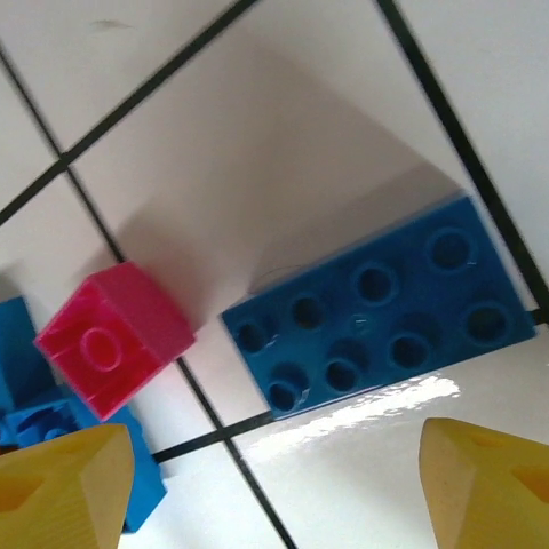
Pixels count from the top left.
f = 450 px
If the arm must stay on the far side of the single pink lego seen at (113,337) from the long blue lego seen at (379,303), which side of the single pink lego seen at (113,337) should it be on, left or right?
=> left
If I put my fingers on the left side of the long blue lego seen at (379,303), from the camera's view, are they between the long blue lego seen at (379,303) and the single pink lego seen at (113,337)?
=> yes
